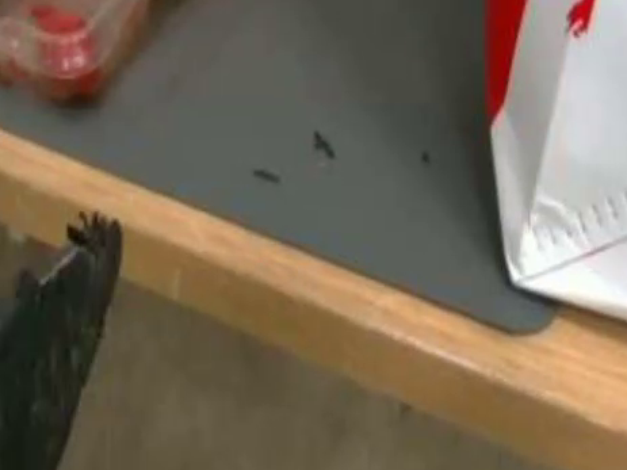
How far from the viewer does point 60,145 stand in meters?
0.263

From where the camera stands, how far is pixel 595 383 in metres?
0.208

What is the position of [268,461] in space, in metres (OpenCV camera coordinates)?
(-0.072, 0.276, 1.066)

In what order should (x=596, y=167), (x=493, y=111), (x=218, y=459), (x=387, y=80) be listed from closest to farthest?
(x=596, y=167), (x=493, y=111), (x=387, y=80), (x=218, y=459)

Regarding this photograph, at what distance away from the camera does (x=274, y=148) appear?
0.879ft

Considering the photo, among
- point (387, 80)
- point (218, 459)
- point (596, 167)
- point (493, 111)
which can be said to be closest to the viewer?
point (596, 167)

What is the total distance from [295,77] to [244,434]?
2.819 feet

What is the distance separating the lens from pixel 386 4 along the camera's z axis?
0.343 m

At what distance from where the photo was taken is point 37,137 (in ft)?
0.873

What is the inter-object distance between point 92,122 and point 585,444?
0.207 m

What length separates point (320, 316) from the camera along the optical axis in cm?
22.8

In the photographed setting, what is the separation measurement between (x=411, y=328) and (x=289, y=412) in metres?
0.926

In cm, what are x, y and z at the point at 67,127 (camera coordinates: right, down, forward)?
(-9.9, -3.2, 27.0)

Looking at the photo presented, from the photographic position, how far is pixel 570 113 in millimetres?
197

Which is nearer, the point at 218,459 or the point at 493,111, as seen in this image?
the point at 493,111

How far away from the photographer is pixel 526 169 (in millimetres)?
217

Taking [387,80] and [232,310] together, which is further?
[387,80]

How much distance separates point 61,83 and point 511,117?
175mm

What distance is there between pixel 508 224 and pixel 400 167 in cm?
5.3

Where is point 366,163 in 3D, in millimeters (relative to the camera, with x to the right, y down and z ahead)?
(21, -21, 264)

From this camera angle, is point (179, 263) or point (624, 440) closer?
point (624, 440)

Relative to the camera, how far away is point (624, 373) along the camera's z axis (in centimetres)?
21.0

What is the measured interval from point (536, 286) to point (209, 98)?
148mm
